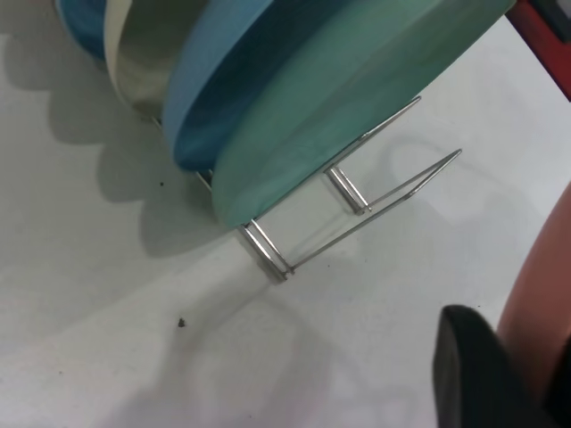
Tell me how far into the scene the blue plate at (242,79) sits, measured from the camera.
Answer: Roughly 0.193m from the viewpoint.
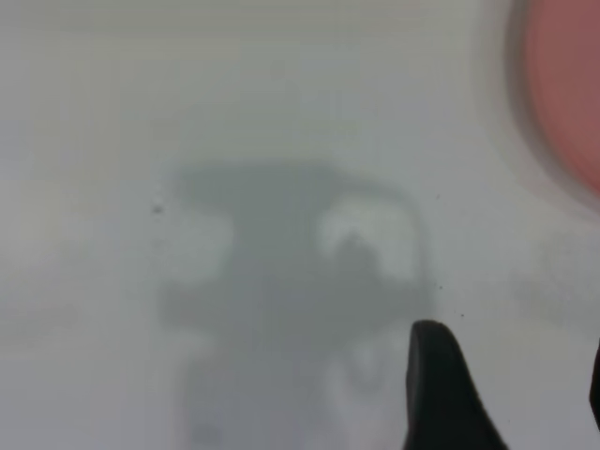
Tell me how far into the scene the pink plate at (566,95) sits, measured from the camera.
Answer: Roughly 0.338m from the viewpoint.
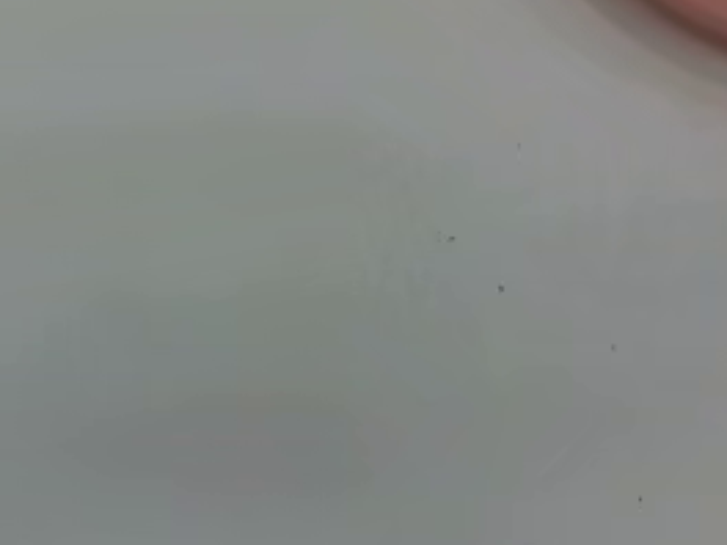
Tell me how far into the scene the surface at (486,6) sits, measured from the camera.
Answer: Roughly 0.515m from the viewpoint.
